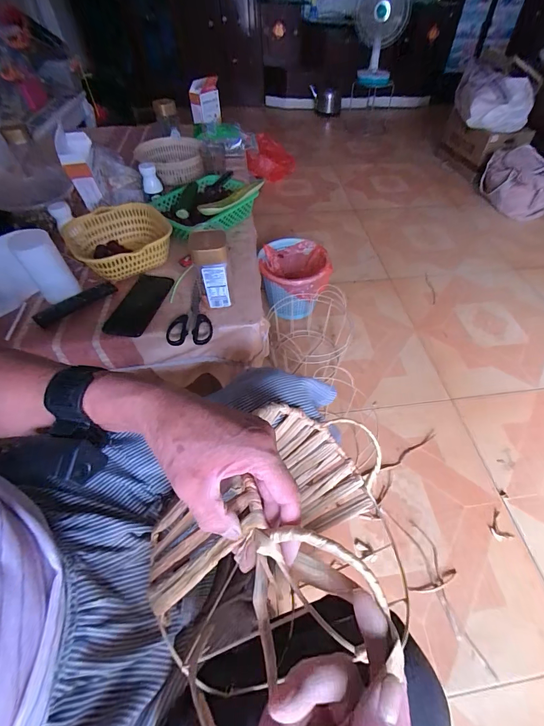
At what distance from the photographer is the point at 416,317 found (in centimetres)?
117.4

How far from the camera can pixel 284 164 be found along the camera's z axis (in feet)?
5.772

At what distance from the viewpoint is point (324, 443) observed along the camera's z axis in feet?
1.613

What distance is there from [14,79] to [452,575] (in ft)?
6.808

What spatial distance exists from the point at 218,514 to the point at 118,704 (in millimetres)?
197

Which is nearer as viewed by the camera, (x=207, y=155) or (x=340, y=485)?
(x=340, y=485)

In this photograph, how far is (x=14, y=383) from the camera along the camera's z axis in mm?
294

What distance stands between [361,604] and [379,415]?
77.2 cm

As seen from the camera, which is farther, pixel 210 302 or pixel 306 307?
pixel 306 307

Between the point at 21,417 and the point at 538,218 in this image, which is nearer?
the point at 21,417

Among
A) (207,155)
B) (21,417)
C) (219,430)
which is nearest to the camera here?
(219,430)

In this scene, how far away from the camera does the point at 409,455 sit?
0.888 m

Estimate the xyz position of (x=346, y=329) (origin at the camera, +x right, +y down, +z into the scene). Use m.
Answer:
(0.270, -0.128, 1.118)

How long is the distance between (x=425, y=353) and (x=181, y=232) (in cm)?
86.5

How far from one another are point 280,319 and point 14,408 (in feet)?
3.090

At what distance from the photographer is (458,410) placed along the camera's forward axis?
3.136 ft

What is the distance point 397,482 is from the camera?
2.794 feet

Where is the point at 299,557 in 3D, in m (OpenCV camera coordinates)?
(0.024, 0.151, 0.269)

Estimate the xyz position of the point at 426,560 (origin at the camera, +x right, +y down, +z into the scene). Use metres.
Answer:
(0.358, 0.445, 0.755)

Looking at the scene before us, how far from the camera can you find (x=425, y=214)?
5.267ft

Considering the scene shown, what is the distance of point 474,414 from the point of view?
37.40 inches

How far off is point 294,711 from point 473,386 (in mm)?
1040

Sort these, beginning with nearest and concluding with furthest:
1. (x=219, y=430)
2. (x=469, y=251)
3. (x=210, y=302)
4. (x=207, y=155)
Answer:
(x=219, y=430) < (x=210, y=302) < (x=207, y=155) < (x=469, y=251)
